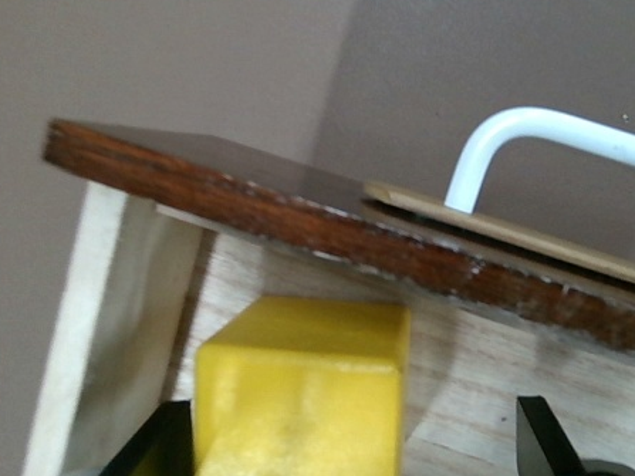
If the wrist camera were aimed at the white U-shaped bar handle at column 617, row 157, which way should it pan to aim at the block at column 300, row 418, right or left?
left

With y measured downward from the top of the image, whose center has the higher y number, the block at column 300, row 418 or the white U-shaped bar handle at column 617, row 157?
the block

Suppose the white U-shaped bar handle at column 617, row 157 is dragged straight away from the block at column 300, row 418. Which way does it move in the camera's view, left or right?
right

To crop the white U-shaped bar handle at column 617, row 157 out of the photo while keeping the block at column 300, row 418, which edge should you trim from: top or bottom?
top

